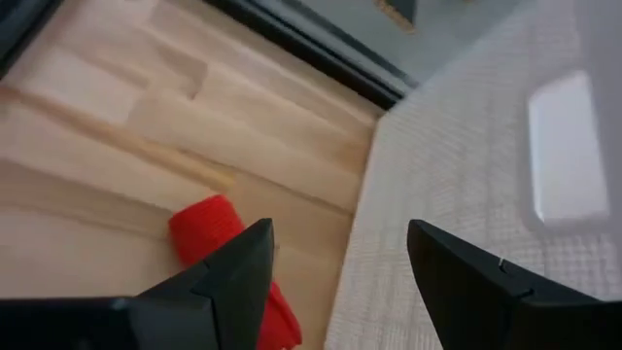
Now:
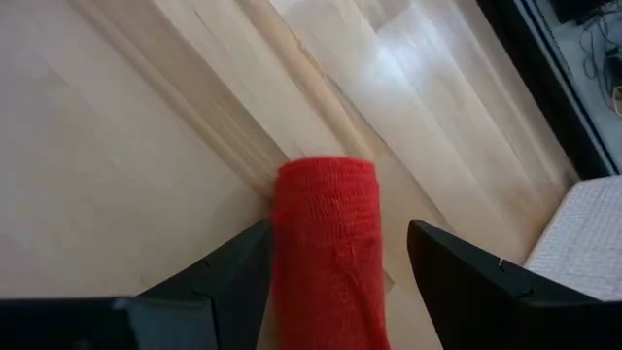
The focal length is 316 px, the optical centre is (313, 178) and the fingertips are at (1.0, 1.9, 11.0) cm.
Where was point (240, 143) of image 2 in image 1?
[135, 218]
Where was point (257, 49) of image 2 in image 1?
[117, 157]
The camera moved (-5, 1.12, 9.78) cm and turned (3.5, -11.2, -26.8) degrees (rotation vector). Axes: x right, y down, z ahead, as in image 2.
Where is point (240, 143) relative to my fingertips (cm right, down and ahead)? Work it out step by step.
In image 1: (135, 218)
Lens distortion: small, but the parallax is too slight for a reliable depth
Depth by eye ≈ 14.3 cm
Right of the camera = (x - centre x) * depth / focal length = (240 - 313) * 14.3 / 316 = -3.3 cm
Down from the camera = (y - centre y) * depth / focal length = (143 - 178) * 14.3 / 316 = -1.6 cm
From the fingertips = (right, down, depth) - fingertips = (-3.3, -1.6, 14.3) - (1.0, 1.9, 11.0) = (-4.3, -3.5, 3.3) cm
Between the fingers? no
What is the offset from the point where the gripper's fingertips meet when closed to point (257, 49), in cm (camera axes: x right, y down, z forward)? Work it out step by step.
In image 1: (117, 157)
Lens distortion: small
With the camera's turn undone = (117, 157) rotated by (-3.5, 11.2, 26.8) degrees = (216, 112)
Parallax in y = 112 - 49 = 63 px
Pixels from centre = 112 - 178 = -66 px
Depth = (focal length * move down - pixels from centre * move ahead) / parallax = (316 * 1.12 - (-66) * 9.78) / 63 = (353.92 - (-645.48)) / 63 = 999.4 / 63 = 15.9 cm
Right of the camera = (x - centre x) * depth / focal length = (257 - 313) * 15.9 / 316 = -2.8 cm
Down from the camera = (y - centre y) * depth / focal length = (49 - 178) * 15.9 / 316 = -6.5 cm
From the fingertips = (right, down, depth) - fingertips = (-2.8, -6.5, 15.9) - (1.0, 1.9, 11.0) = (-3.8, -8.4, 4.9) cm
Between the fingers? no
